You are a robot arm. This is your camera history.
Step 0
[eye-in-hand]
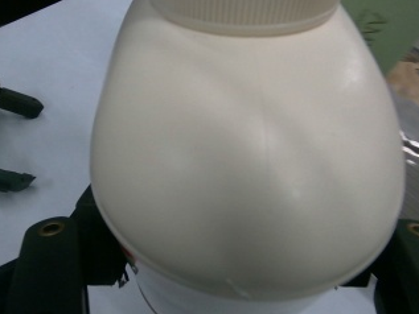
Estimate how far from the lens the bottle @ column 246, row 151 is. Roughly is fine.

about 2 inches

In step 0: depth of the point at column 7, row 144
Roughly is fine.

about 11 inches

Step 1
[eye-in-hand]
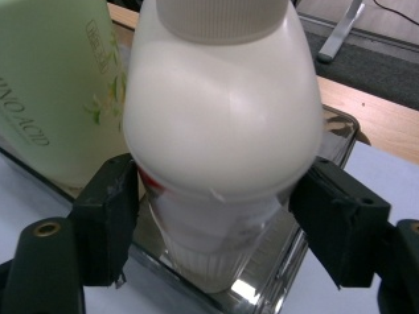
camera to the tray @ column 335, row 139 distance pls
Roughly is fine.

about 9 inches

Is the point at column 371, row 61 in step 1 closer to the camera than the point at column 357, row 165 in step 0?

no

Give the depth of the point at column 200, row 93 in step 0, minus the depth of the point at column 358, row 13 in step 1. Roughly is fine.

-55 inches

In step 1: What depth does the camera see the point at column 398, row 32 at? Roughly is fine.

about 56 inches

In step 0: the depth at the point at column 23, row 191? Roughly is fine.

about 10 inches

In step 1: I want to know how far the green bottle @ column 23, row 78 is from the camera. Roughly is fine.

about 4 inches

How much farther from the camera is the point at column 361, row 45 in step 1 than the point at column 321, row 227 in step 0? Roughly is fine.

51 inches

